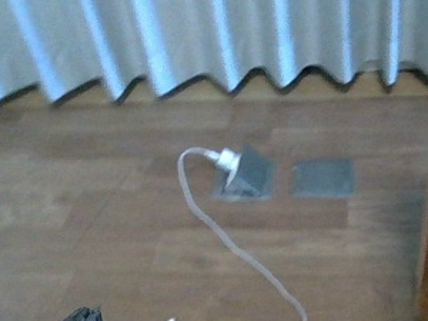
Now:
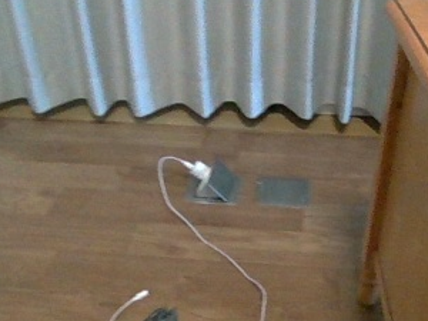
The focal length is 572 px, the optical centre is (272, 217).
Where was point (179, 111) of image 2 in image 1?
[202, 84]
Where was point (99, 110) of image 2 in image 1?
[115, 91]
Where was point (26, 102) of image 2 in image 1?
[38, 87]
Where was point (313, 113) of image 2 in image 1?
[353, 73]
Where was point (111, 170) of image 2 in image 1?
[132, 165]
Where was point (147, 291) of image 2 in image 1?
[174, 319]
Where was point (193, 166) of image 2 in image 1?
[218, 156]
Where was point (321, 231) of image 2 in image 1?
[369, 227]
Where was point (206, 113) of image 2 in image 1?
[231, 85]
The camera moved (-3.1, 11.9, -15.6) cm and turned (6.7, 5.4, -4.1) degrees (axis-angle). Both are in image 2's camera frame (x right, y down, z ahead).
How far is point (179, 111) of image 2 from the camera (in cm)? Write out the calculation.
In image 1: (202, 84)
Lens distortion: small
Without the rotation = (202, 84) rotated by (-6.7, -5.4, 4.1) degrees = (156, 145)
Disparity in y = 145 - 111 = 34 px
Pixels from centre = 145 - 217 = -72 px
Depth = (focal length × move down - pixels from centre × move ahead) / disparity = (572 × 11.9 - (-72) × (-15.6)) / 34 = (6806.8 - 1123.2) / 34 = 5683.6 / 34 = 167.2 cm
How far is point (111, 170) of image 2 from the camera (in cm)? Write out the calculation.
In image 1: (132, 165)
Lens distortion: small
Without the rotation = (132, 165) rotated by (-6.7, -5.4, 4.1) degrees = (76, 219)
Disparity in y = 219 - 170 = 49 px
Pixels from centre = 219 - 217 = 2 px
Depth = (focal length × move down - pixels from centre × move ahead) / disparity = (572 × 11.9 - 2 × (-15.6)) / 49 = (6806.8 - (-31.2)) / 49 = 6838 / 49 = 139.6 cm
